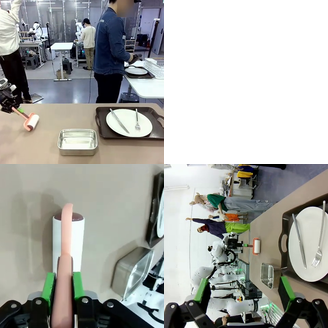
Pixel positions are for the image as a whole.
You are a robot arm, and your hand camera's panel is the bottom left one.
Using depth, how far is point <92, 320> from the roller at pixel <69, 239>? No need to be exact. Tell me briefly.
Just about 0.10 m.
depth of the roller at pixel <69, 239>
No need to be exact. Answer in a sentence.
Its depth is about 0.18 m.
Work out how far point <42, 322> is from the camera's viewpoint. No need to be exact. Tell me briefly.
Roughly 0.09 m from the viewpoint.
What depth does the camera see point <37, 252> at? No need to be exact. Tell me briefly.
About 0.23 m from the camera.
whats closer to the camera point <37, 247> or point <58, 308>
Answer in a sentence.
Point <58, 308> is the nearer one.
